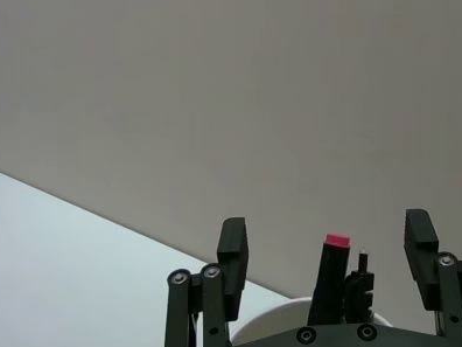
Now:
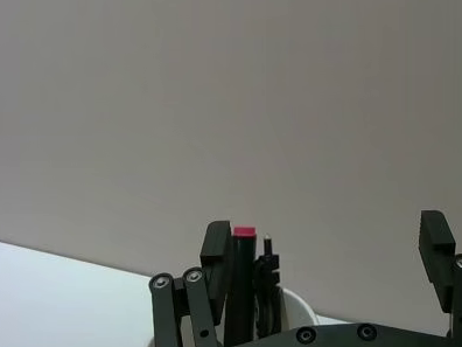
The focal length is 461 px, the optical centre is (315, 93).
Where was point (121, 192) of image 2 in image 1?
[193, 171]
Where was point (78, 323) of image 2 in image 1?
[135, 298]
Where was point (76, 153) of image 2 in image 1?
[153, 125]
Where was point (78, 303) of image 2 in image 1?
[136, 277]
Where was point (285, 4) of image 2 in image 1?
out of view
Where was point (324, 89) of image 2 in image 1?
[436, 93]
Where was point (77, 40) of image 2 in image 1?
[172, 9]
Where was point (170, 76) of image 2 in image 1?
[263, 58]
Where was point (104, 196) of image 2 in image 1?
[174, 173]
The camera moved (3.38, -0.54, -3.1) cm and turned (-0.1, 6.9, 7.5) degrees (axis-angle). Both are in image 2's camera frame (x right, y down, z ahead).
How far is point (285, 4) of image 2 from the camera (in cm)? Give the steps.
Same point in image 1: out of view, so can't triangulate
Depth: about 32.0 cm
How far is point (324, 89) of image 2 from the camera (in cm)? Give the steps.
Same point in image 1: (436, 93)
Lens distortion: small
Without the rotation = (436, 93) rotated by (0.1, -6.9, -7.5) degrees = (377, 80)
Disparity in x = 377 - 324 = 53 px
Pixels from centre = 377 - 315 = 62 px
Depth = (focal length * move right - pixels from centre * move ahead) / disparity = (461 * 3.38 - 62 * (-3.1)) / 53 = (1558.18 - (-192.2)) / 53 = 1750.38 / 53 = 33.0 cm
